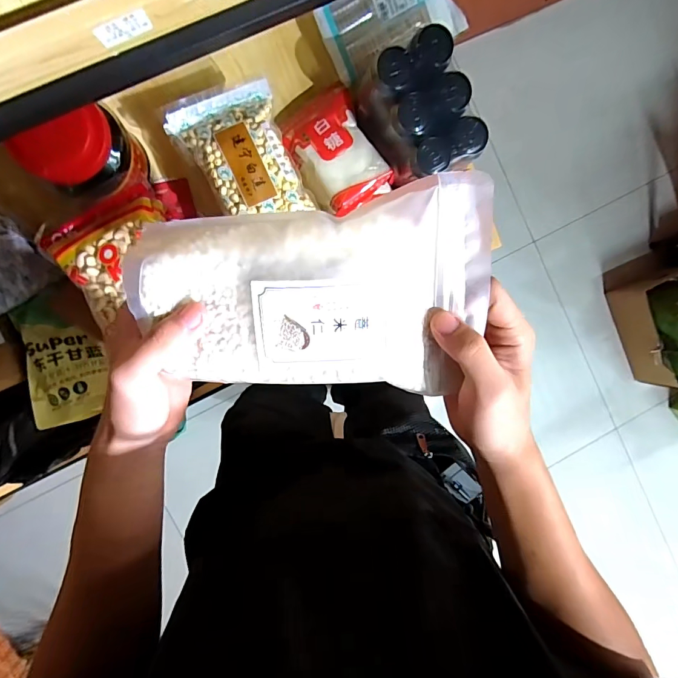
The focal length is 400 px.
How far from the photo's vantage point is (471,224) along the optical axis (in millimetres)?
238

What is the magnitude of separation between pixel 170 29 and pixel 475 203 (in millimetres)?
288

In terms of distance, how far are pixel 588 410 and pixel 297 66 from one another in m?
1.363

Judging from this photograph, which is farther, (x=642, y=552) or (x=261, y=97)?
(x=642, y=552)

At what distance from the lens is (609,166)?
132.9 cm

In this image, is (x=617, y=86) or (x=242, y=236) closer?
(x=242, y=236)

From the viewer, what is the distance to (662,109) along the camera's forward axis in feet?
4.185

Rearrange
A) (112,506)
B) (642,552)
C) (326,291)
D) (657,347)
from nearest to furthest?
(326,291) → (112,506) → (657,347) → (642,552)

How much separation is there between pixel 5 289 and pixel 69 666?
1.650 ft

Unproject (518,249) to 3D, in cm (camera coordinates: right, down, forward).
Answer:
(59.5, -29.6, 133.6)

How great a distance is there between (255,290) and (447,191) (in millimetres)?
124

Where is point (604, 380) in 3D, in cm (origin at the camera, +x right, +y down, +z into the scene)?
(88.6, 13.8, 134.5)

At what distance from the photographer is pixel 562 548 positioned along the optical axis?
0.293 m

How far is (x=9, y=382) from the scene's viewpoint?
23.70 inches

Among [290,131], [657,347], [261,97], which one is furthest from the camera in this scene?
[657,347]

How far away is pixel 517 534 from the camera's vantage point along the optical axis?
299mm

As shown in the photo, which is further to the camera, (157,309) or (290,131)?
(290,131)

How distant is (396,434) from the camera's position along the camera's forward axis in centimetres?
55.3

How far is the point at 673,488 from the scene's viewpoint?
1.405 metres

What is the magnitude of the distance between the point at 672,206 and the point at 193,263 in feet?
5.483

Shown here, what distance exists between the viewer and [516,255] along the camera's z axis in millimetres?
1338

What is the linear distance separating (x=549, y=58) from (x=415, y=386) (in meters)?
1.510

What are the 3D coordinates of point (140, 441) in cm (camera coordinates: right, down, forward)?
(-13.1, 6.7, 26.6)
